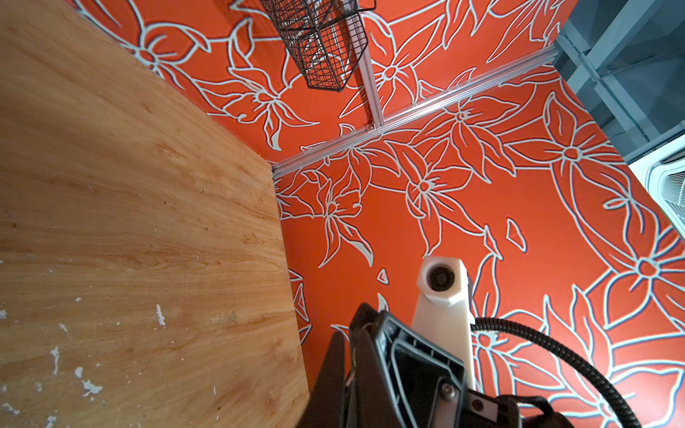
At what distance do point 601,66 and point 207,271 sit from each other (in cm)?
307.1

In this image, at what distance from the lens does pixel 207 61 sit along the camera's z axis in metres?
0.493

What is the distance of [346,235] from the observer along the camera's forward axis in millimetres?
764

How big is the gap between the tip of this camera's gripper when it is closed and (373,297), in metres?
0.635

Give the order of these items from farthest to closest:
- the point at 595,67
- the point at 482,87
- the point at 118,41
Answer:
the point at 595,67 > the point at 482,87 > the point at 118,41

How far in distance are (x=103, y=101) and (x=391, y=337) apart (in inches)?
19.03

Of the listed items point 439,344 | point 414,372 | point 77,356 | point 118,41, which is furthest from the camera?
point 118,41

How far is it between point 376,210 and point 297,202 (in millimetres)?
284

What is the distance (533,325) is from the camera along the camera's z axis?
1.878 ft

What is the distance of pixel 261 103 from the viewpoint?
621 mm

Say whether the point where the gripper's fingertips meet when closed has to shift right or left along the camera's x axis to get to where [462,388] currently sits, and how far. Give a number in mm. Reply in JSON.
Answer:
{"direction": "right", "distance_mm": 64}

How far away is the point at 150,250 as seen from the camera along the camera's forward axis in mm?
341

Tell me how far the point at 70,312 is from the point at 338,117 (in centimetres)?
66.6

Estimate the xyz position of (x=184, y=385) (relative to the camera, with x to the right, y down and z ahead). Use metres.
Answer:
(-0.223, 0.230, 0.328)

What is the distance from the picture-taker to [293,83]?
0.596 m

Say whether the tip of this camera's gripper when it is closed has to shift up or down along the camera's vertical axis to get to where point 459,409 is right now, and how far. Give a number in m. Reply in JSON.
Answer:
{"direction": "down", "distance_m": 0.050}

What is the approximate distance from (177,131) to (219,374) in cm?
41.3

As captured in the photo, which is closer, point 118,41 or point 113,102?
point 113,102

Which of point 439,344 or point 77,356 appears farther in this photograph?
point 77,356

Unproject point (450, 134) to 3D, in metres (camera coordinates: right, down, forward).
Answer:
(0.317, -0.207, 0.749)

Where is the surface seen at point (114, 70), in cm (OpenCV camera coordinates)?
(-37.0, -20.0, 37.8)

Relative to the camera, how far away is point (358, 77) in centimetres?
63.0

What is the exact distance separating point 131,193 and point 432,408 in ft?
1.412

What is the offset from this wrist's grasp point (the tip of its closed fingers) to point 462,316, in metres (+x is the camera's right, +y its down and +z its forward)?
(0.084, 0.024, 0.080)

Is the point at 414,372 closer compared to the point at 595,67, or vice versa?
the point at 414,372

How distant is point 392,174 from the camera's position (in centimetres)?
77.0

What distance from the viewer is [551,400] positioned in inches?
21.04
